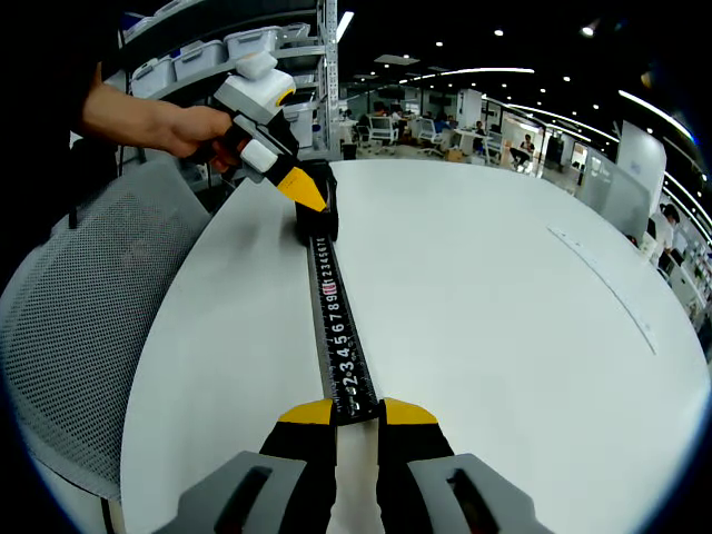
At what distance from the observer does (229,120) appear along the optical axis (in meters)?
0.16

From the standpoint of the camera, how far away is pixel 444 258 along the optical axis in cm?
23.5

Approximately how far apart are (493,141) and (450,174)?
5091 mm

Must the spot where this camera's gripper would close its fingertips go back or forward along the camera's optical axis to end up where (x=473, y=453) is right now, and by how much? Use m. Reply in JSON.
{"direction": "back", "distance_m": 0.026}

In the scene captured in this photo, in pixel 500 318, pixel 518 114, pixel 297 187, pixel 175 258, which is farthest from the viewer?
pixel 518 114

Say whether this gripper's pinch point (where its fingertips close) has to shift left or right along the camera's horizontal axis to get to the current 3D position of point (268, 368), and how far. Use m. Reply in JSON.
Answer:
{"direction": "left", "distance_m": 0.066}

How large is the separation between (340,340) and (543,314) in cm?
19.3

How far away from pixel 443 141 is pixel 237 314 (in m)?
5.16

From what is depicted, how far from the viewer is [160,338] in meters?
0.15

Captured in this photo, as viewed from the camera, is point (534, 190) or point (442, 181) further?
point (534, 190)

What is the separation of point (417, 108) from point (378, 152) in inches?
85.01

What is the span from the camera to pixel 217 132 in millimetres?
165

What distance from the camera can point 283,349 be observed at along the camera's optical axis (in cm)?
15.6

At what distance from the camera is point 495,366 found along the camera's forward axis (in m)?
0.14

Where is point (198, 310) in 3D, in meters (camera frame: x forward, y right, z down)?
(0.178, -0.148, 0.026)

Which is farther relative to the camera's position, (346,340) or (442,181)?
(442,181)

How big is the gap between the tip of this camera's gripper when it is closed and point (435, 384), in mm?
46

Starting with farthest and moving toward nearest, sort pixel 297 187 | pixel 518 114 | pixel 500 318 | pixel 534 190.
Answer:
pixel 518 114 > pixel 534 190 > pixel 297 187 > pixel 500 318

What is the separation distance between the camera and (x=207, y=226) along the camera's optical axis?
306 mm

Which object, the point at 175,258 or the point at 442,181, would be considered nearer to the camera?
the point at 175,258

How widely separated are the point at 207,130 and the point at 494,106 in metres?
6.39

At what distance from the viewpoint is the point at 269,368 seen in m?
0.14

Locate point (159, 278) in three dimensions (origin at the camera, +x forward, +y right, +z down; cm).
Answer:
(22.1, -25.7, -0.5)

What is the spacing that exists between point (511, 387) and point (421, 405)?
0.07 m

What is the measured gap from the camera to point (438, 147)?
4099 mm

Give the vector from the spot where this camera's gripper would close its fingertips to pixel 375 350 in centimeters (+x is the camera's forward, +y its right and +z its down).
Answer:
(3.1, 0.7, -1.5)

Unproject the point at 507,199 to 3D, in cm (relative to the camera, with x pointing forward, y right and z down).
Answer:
(39.7, 30.6, -17.2)
